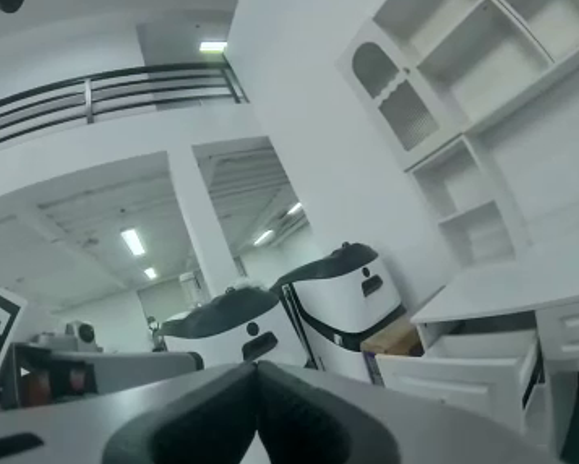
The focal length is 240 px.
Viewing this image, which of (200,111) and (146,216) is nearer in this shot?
(200,111)

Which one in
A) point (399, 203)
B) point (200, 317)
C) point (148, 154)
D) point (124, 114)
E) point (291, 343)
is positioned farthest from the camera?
point (124, 114)

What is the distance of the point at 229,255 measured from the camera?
1.775 m

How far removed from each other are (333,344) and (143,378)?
1.155m

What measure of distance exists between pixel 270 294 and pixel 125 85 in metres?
2.703

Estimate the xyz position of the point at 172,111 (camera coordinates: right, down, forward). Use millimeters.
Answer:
(-1023, -1110, 1946)

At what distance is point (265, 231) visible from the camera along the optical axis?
19.103 feet

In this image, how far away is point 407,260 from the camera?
4.703 ft

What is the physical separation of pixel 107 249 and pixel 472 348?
443.0cm

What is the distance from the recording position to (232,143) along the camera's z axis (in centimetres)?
219.5

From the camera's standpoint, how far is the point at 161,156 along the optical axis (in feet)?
6.055

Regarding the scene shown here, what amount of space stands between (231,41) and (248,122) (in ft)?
3.907

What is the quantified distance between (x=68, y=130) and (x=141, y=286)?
5.058 metres

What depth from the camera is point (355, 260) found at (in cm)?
126.0

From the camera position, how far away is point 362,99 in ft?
3.579

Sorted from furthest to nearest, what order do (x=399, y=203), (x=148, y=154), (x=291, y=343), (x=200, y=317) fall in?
(x=148, y=154) → (x=399, y=203) → (x=291, y=343) → (x=200, y=317)

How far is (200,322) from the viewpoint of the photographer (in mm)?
843

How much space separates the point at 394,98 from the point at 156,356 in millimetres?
1187

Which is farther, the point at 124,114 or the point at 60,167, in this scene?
the point at 124,114

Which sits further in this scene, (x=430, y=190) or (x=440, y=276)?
(x=440, y=276)

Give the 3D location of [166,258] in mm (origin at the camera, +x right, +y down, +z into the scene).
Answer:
(-2694, 576, 4935)

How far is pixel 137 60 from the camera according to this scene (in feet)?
7.629

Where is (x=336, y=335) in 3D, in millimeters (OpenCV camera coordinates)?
(237, 498, 1139)
